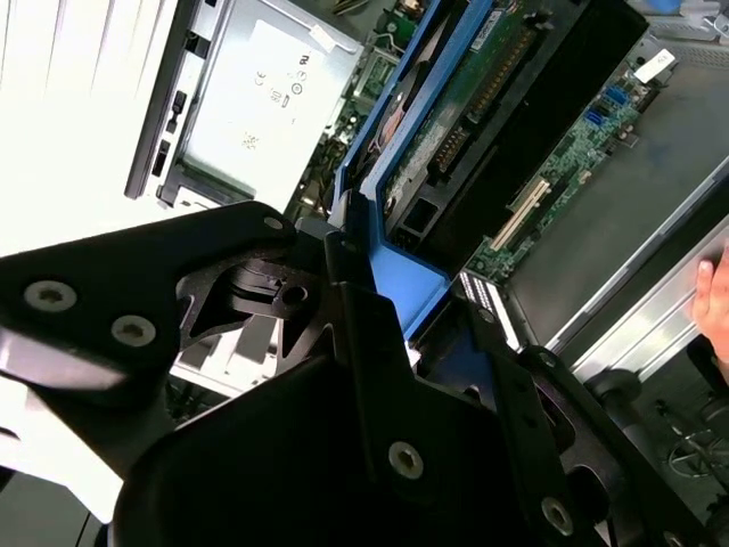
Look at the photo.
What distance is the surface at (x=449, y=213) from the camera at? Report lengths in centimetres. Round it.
14 centimetres

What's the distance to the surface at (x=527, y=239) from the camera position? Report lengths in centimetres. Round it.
48 centimetres

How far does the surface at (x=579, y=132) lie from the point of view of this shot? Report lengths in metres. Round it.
0.42 metres

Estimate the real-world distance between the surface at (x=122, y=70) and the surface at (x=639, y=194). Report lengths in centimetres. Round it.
47 centimetres

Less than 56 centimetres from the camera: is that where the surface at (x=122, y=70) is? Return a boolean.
true

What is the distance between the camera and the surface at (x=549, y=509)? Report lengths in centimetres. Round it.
7 centimetres

